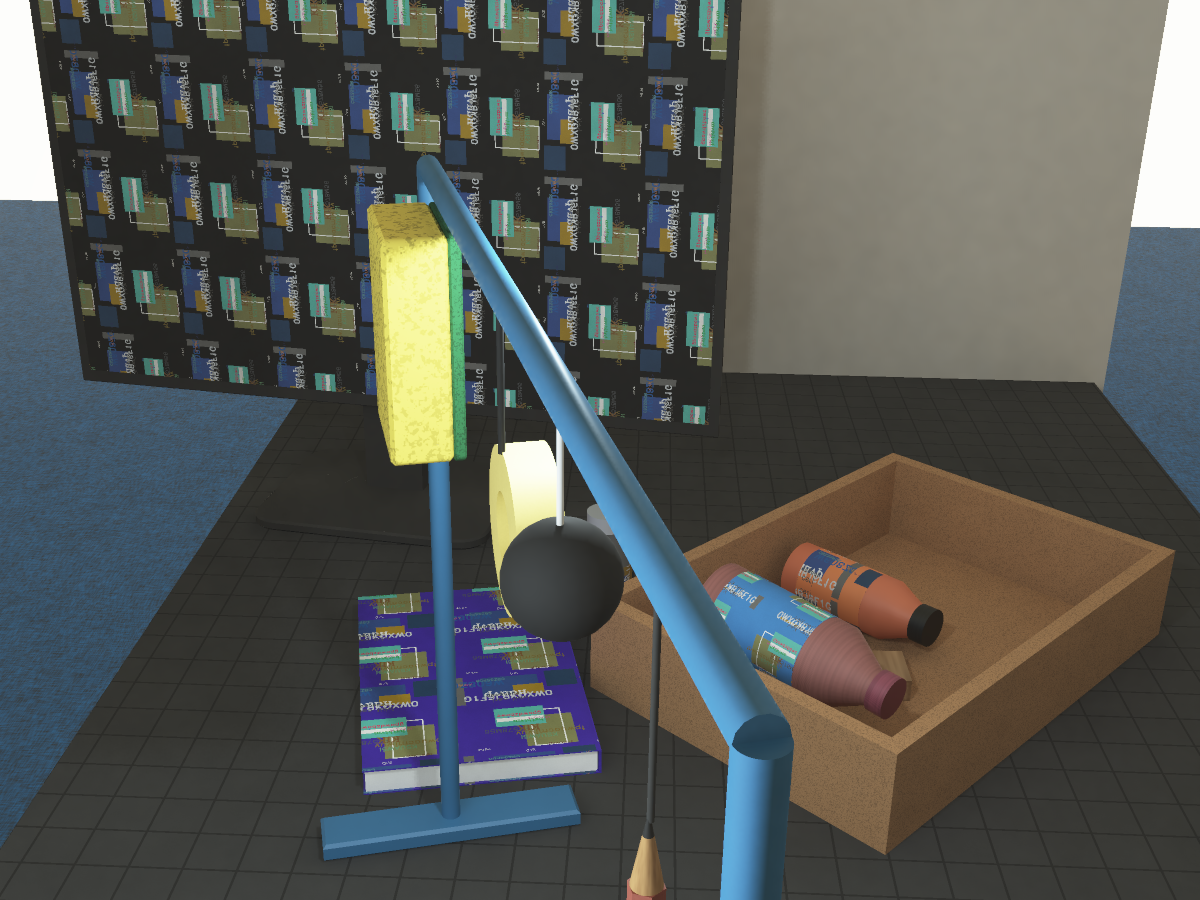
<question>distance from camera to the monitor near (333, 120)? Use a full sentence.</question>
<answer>The camera sees the monitor near (333, 120) at a depth of 1173 mm.</answer>
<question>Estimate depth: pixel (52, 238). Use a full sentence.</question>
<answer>Pixel (52, 238) has a depth from the camera of 5072 mm.</answer>
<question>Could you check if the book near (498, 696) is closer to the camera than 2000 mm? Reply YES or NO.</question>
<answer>YES</answer>
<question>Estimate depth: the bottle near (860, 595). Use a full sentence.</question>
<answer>Looking through the camera, the bottle near (860, 595) is about 1072 mm away.</answer>
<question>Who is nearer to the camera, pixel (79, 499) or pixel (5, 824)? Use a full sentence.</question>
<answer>Between pixel (5, 824) and pixel (79, 499), the nearer to the camera turns out to be pixel (5, 824).</answer>
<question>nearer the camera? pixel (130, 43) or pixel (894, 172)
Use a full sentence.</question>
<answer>Comparing how far pixel (130, 43) and pixel (894, 172) are from the camera, the nearer is pixel (130, 43).</answer>
